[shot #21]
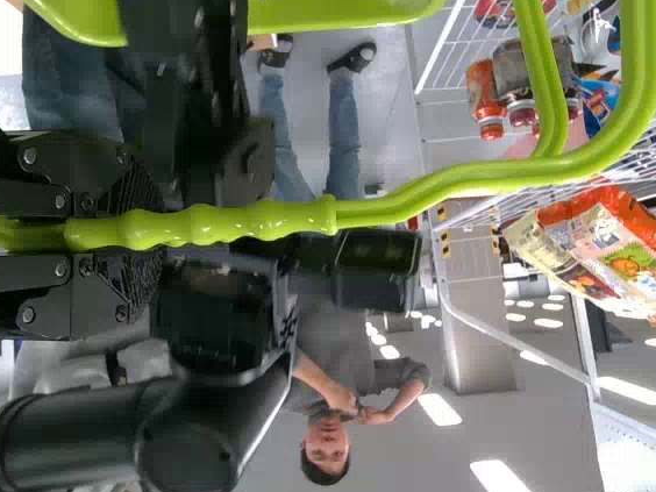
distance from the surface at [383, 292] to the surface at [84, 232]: 15.2 centimetres
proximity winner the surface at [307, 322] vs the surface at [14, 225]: the surface at [14, 225]
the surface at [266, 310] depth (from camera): 26.6 centimetres
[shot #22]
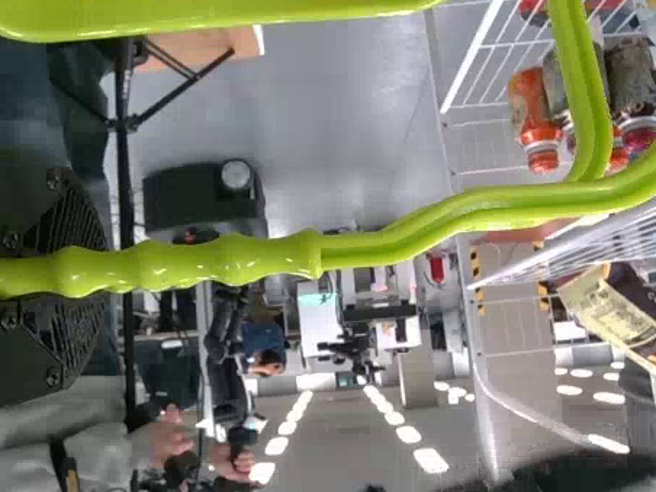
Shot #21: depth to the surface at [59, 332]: 13.9 centimetres
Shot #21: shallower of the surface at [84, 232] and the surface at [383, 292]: the surface at [84, 232]
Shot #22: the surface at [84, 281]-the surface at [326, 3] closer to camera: the surface at [84, 281]
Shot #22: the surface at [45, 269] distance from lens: 14.4 centimetres
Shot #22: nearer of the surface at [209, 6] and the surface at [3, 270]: the surface at [3, 270]
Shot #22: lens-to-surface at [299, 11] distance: 38.0 centimetres
